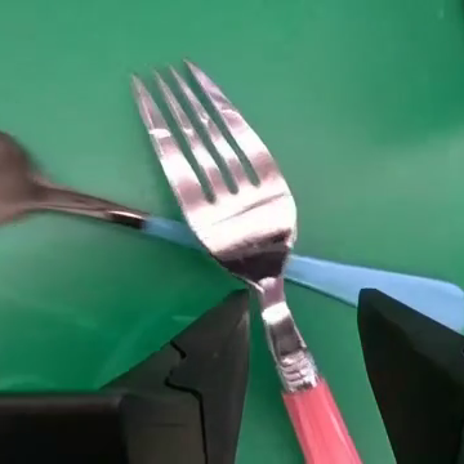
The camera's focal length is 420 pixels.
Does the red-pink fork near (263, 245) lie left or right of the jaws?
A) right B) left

B

